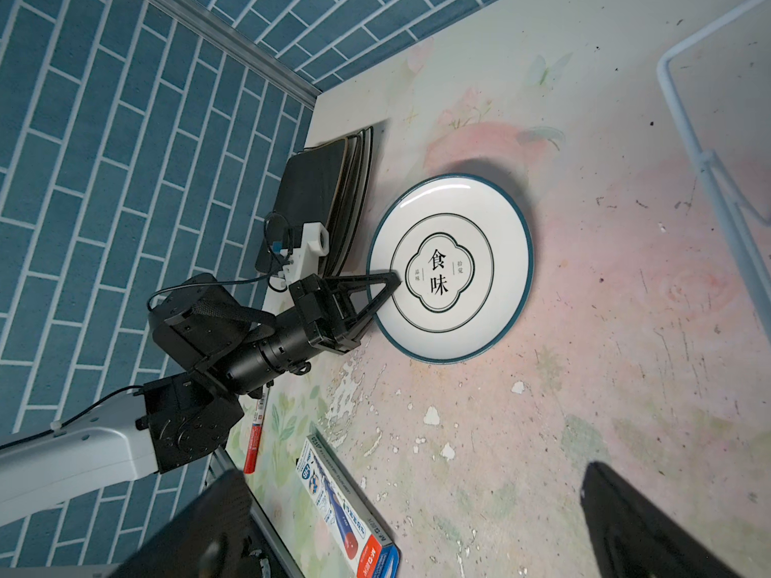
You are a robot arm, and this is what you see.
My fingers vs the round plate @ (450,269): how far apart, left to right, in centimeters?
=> Roughly 4.7 cm right for the round plate @ (450,269).
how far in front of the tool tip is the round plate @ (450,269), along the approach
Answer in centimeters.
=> Around 27.2 cm forward.
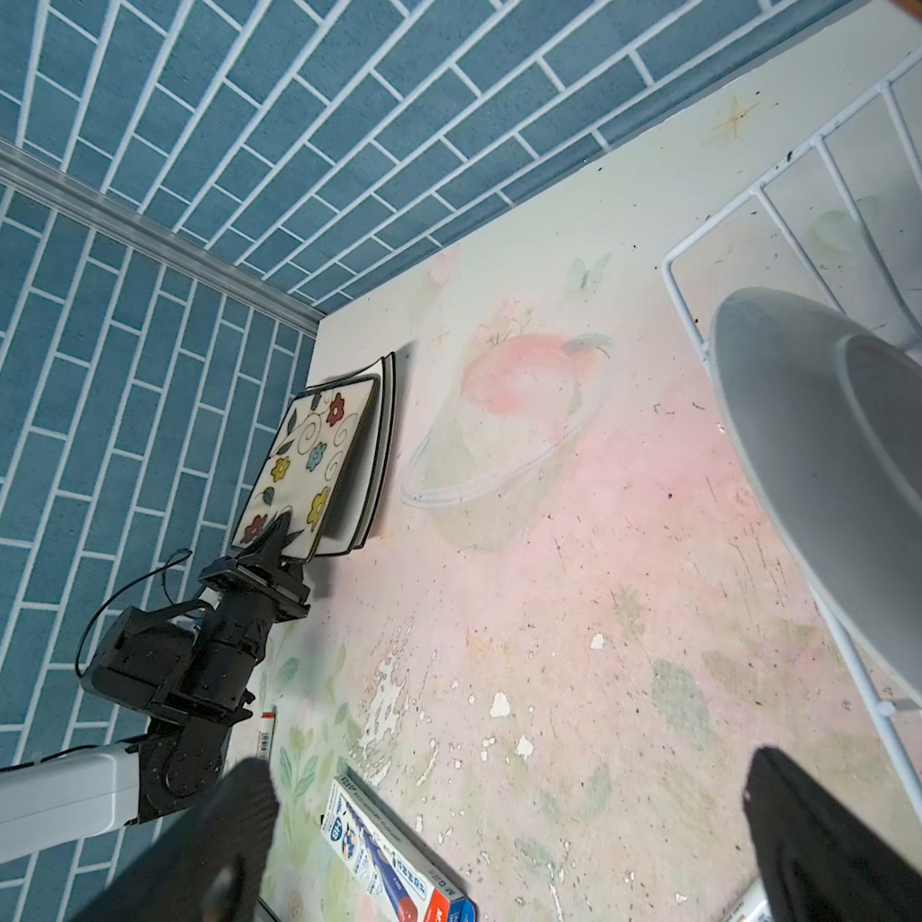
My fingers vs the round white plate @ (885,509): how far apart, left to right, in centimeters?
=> Roughly 11.3 cm right for the round white plate.
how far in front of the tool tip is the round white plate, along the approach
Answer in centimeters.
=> Around 6.9 cm forward.
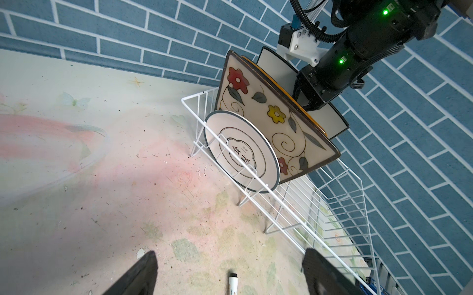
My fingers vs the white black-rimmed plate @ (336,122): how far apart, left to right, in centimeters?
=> Roughly 19.1 cm right for the white black-rimmed plate @ (336,122).
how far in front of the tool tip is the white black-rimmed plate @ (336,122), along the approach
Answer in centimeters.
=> Around 22.5 cm forward.
